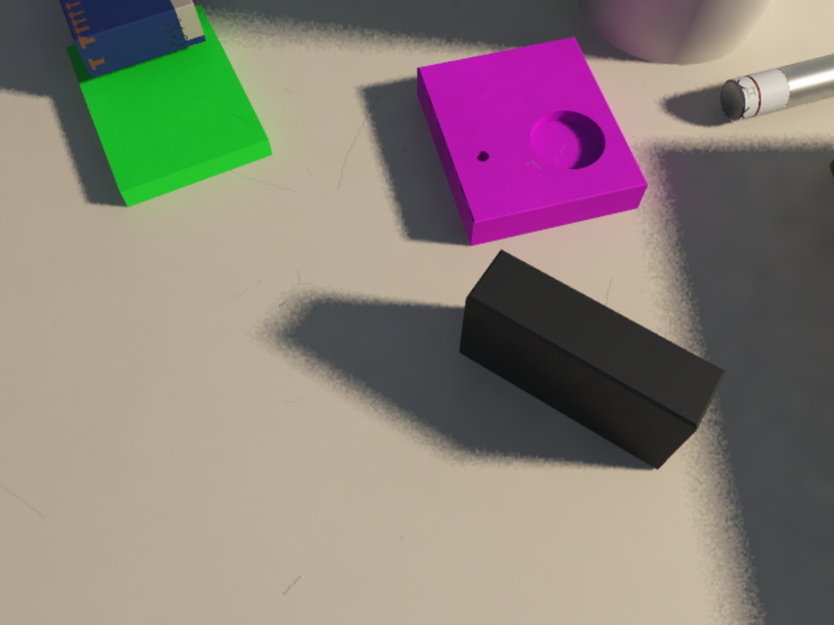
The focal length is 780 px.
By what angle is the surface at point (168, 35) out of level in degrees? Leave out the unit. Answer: 80
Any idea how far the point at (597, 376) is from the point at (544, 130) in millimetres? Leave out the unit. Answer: 101
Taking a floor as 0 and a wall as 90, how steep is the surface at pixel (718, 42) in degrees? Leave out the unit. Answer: 84
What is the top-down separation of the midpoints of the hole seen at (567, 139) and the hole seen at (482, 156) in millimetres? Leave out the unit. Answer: 29
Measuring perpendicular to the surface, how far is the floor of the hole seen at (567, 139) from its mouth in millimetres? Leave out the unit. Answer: 5
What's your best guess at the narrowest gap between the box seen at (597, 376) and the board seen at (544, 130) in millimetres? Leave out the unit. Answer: 23
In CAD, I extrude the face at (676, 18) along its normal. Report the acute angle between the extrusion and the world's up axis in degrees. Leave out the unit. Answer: 84
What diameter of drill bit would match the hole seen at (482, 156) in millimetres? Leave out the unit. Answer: 4
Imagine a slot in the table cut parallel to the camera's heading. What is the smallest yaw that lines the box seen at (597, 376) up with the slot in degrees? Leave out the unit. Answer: 57
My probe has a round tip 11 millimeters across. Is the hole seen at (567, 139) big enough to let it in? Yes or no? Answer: yes
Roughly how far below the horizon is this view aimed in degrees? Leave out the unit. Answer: 62
